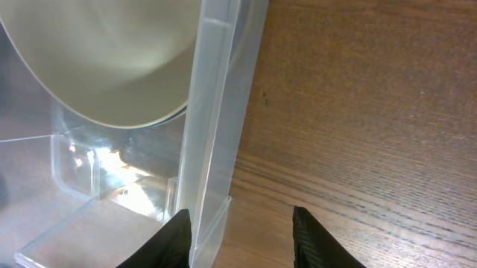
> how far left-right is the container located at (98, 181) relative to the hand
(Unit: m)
Something like 0.174 m to the left.
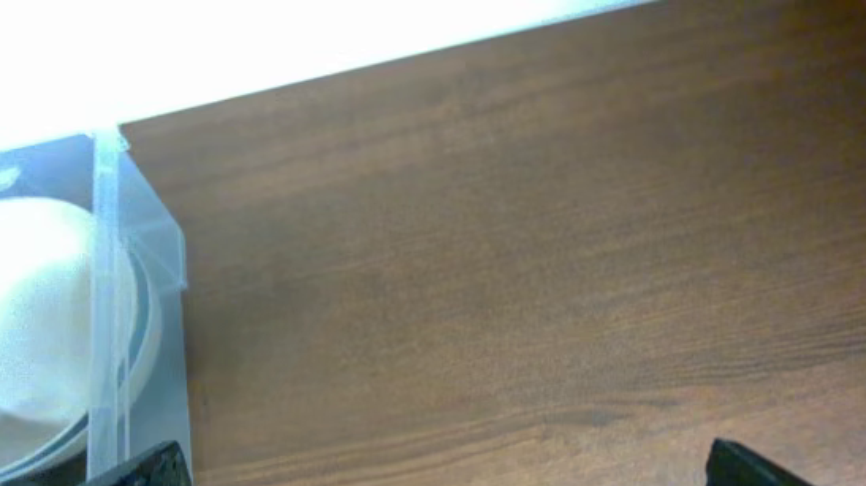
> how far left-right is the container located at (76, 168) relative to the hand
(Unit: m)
Something like 0.284 m to the left.
